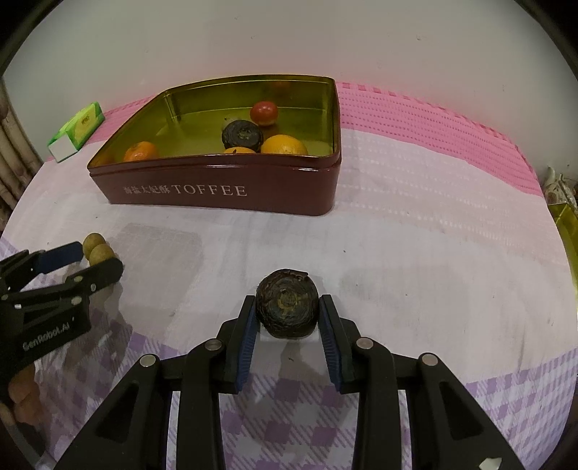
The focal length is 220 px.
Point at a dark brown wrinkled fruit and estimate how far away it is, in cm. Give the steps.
Location: (287, 307)
Opposite edges: (256, 304), (318, 304)
Apparent size = 318 - 256 = 62 px
Real size ≈ 3.2 cm
Depth = focal length · real size / apparent size = 220 · 3.2 / 62 = 11.4 cm
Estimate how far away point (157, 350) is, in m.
0.113
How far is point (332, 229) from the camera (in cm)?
15.4
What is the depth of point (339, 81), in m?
0.295
